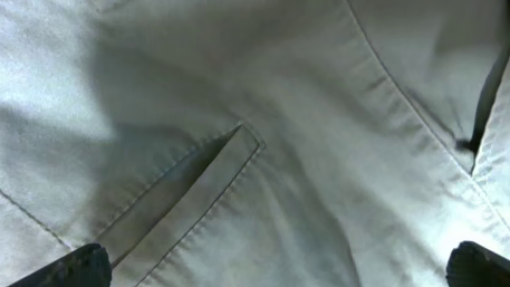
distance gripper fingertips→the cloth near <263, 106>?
About 2.8 in straight-line.
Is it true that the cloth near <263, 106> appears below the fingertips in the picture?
No.
